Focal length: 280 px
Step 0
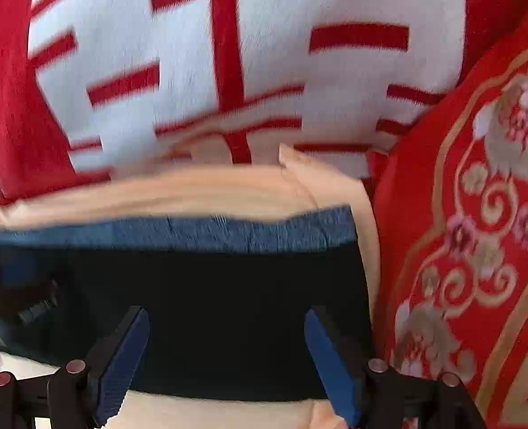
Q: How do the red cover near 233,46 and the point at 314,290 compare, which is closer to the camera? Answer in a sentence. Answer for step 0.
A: When the red cover near 233,46 and the point at 314,290 are compared by distance to the camera, the closer is the red cover near 233,46.
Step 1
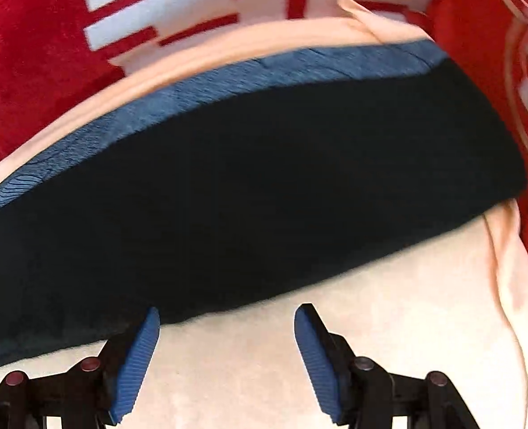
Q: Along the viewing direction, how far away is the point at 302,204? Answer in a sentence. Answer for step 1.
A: The camera sees the point at 302,204 at a depth of 16.4 cm.
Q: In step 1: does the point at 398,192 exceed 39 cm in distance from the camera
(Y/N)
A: N
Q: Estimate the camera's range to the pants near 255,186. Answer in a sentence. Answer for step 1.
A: The distance between the lens and the pants near 255,186 is 17.0 cm.
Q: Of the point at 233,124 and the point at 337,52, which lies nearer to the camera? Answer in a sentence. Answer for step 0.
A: Looking at the point at 233,124 and the point at 337,52, the camera sits closer to the point at 337,52.
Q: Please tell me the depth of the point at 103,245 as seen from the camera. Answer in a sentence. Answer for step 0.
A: Measured from the camera, the point at 103,245 is 26.3 cm away.
